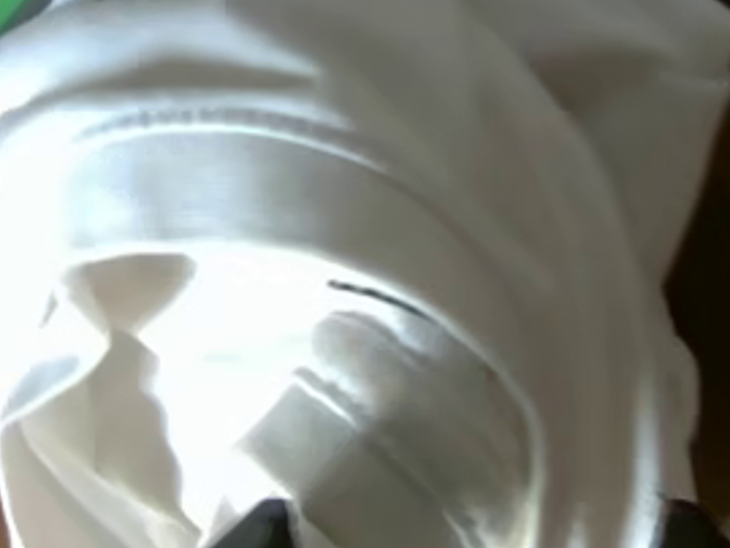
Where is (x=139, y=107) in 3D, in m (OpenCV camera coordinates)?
(-0.030, -0.023, 0.125)

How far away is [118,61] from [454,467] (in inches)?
3.05

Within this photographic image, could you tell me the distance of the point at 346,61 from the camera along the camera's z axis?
0.12 meters

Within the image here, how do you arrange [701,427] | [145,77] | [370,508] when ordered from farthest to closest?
[701,427], [145,77], [370,508]

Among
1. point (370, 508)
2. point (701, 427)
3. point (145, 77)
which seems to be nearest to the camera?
point (370, 508)

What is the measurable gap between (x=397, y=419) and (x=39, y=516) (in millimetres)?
67

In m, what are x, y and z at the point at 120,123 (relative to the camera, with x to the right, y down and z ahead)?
(-0.033, -0.021, 0.125)

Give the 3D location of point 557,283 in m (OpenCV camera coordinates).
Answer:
(0.026, 0.001, 0.118)

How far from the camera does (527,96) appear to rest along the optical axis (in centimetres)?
12.8

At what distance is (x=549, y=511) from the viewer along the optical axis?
0.362 ft

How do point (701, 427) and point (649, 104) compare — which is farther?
point (701, 427)

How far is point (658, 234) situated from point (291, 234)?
73mm

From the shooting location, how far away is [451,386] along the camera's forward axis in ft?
0.35

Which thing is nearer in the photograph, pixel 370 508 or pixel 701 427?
pixel 370 508

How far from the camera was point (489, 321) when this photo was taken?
0.11 m

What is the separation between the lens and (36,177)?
0.13m

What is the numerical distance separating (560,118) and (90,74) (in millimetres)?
70

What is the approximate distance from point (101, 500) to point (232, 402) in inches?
1.37

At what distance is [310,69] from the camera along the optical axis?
118 millimetres

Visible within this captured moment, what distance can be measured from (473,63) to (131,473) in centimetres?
8.1

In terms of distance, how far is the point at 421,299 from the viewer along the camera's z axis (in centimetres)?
10.7

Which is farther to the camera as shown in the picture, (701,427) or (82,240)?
(701,427)

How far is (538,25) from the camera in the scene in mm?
146
